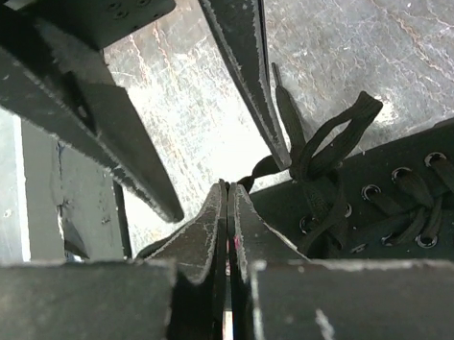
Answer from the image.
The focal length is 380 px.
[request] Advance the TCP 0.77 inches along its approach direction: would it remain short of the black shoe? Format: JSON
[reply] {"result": false}
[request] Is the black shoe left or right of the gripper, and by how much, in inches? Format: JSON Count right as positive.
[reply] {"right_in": 3.9}
